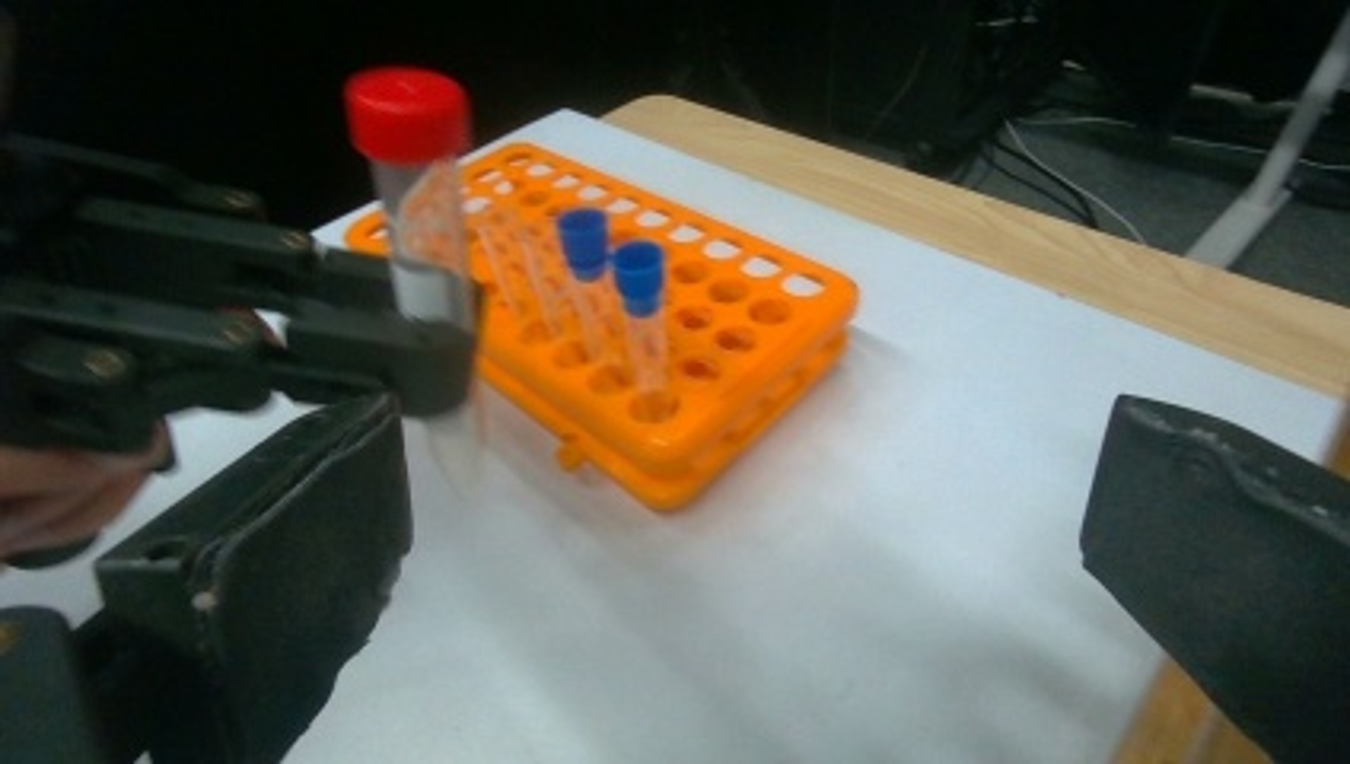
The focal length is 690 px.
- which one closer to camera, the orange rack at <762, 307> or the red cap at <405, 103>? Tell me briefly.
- The closer one is the red cap.
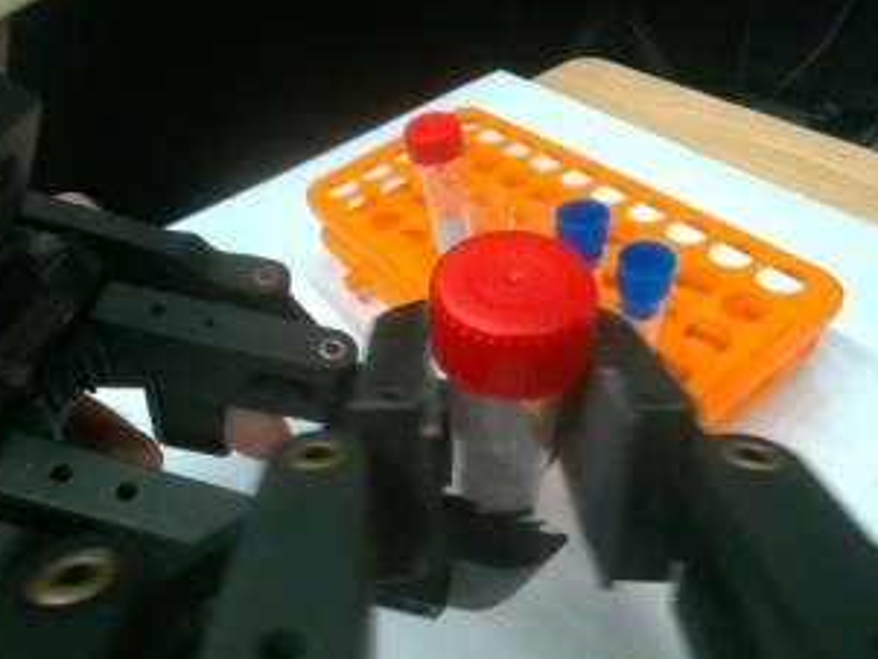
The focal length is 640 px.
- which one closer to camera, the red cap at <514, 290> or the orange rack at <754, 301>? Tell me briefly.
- The closer one is the red cap.
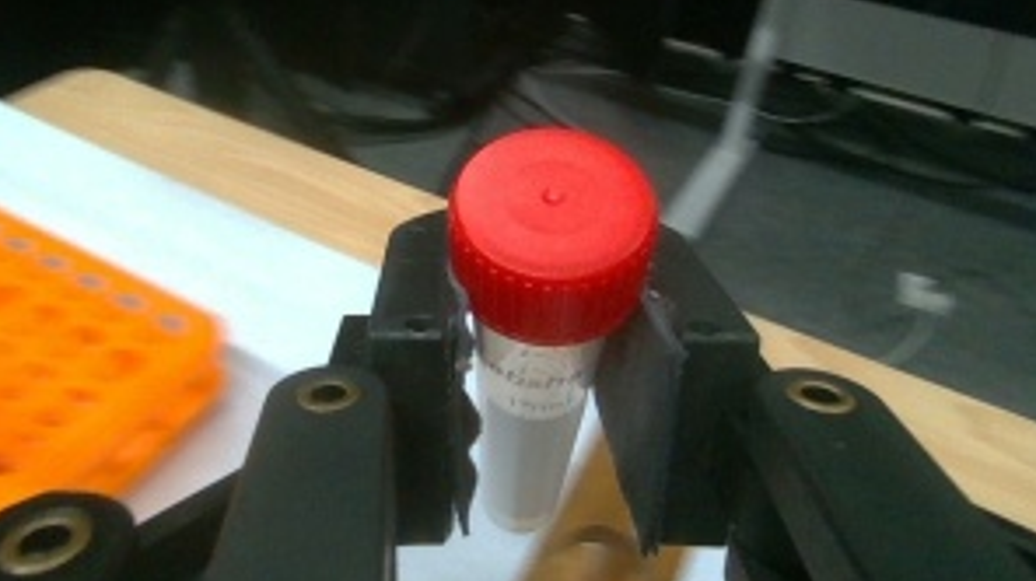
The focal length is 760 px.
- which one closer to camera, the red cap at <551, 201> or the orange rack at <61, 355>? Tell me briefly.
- The closer one is the red cap.
